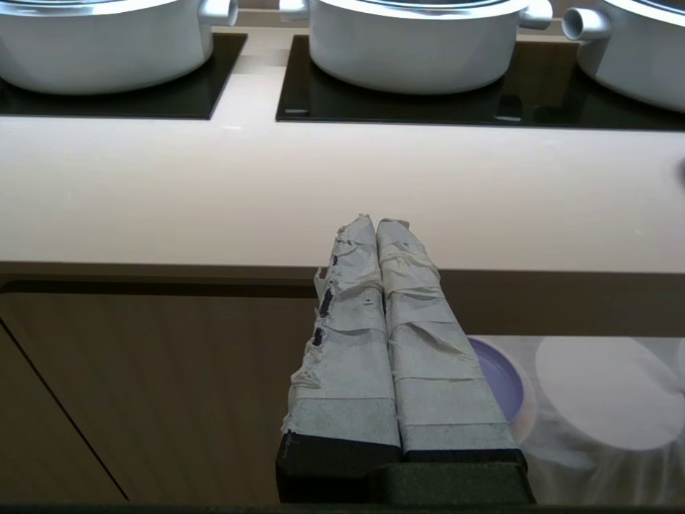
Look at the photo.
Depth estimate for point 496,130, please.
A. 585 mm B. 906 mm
A. 585 mm
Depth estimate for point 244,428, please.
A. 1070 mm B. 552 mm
B. 552 mm
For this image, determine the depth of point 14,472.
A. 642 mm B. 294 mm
A. 642 mm
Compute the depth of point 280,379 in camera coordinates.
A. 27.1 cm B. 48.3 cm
B. 48.3 cm
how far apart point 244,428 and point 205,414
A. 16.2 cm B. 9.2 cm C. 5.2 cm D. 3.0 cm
C. 5.2 cm
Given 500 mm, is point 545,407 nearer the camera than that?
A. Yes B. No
B. No
